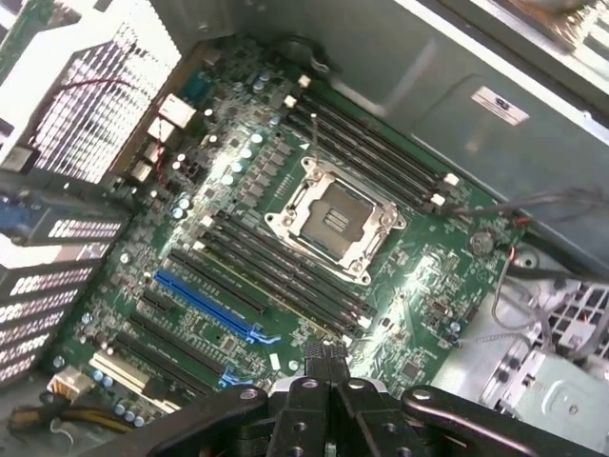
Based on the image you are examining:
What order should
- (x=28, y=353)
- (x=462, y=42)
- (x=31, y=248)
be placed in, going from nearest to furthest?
1. (x=462, y=42)
2. (x=31, y=248)
3. (x=28, y=353)

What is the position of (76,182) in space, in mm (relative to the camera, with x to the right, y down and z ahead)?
(-151, -34, 247)

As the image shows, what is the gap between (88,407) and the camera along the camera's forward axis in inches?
11.43

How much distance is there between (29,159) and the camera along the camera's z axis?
0.591 feet

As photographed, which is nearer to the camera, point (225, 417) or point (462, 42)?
point (225, 417)

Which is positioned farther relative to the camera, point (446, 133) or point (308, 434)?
point (446, 133)

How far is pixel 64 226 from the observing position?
0.223 metres

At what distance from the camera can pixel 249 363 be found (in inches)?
12.24

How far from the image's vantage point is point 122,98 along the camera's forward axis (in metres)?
0.239

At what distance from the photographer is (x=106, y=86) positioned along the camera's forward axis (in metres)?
0.218

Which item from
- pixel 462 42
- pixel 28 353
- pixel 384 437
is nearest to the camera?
pixel 384 437

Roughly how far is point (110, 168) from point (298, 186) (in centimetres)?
14.3

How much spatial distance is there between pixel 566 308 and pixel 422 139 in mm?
193

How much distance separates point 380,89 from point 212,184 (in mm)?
152

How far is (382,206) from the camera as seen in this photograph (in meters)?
0.316

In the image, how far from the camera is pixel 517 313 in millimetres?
337

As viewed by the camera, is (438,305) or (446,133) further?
(438,305)

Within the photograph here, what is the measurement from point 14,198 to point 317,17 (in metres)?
0.206

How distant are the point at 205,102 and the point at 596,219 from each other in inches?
12.18

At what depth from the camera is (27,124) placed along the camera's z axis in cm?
16.1

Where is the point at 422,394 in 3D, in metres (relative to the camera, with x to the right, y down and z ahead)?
(0.031, 0.042, 0.097)

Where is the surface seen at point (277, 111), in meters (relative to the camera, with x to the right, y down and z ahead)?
(-0.022, -0.101, 0.313)

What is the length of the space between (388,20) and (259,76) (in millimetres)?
138
